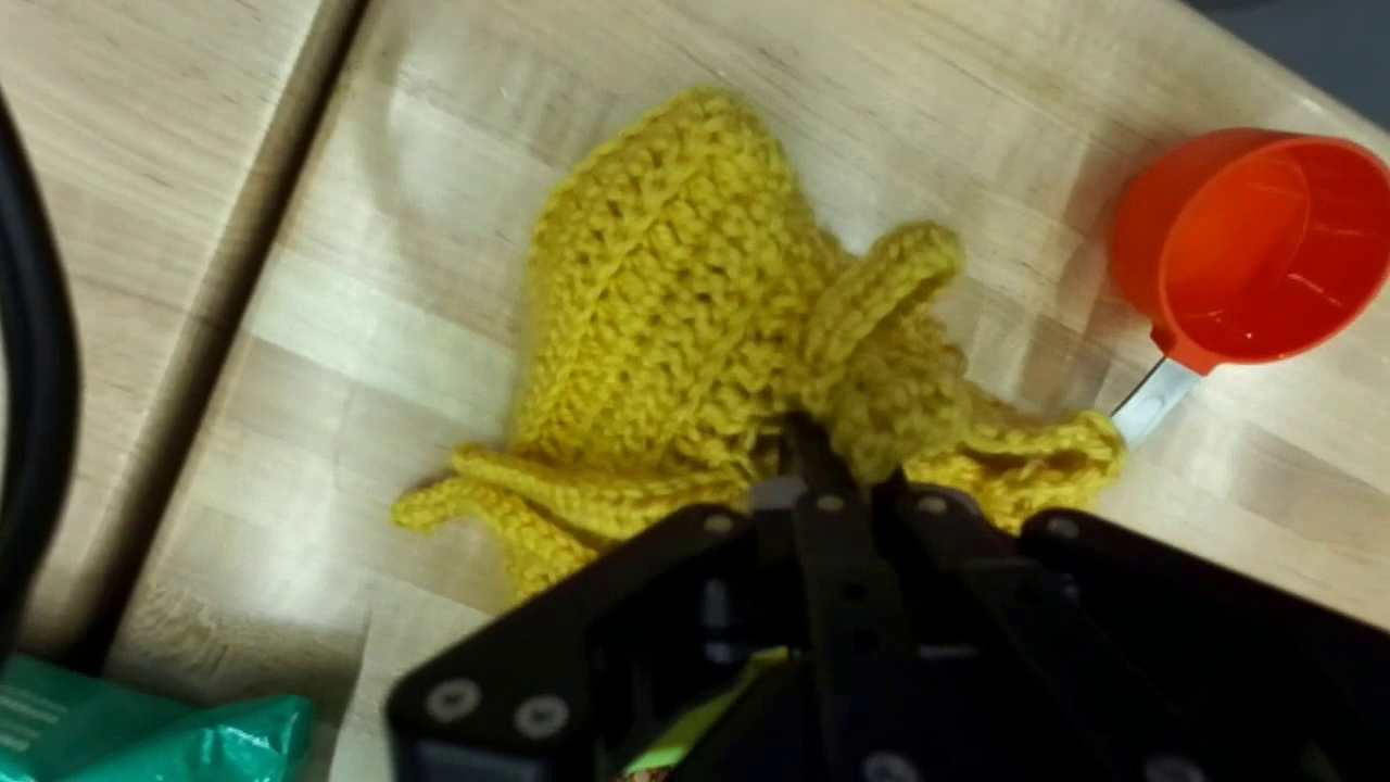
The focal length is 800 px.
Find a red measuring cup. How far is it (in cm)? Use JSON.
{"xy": [1252, 224], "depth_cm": 24.4}
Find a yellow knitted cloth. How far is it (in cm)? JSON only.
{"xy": [717, 324], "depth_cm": 18.8}
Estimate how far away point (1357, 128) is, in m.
0.252
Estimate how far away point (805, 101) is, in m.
0.231
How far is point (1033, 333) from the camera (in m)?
0.252
